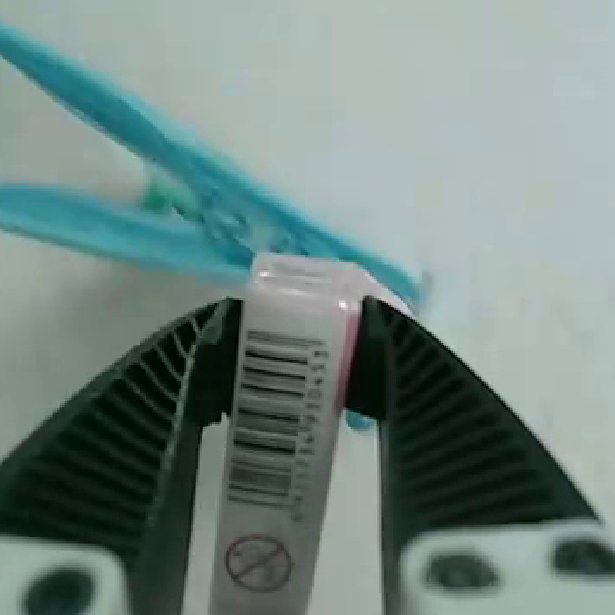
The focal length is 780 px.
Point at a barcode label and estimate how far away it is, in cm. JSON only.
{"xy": [276, 360], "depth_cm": 12.5}
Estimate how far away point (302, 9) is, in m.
0.399
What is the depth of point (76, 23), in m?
0.432
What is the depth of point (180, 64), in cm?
40.8
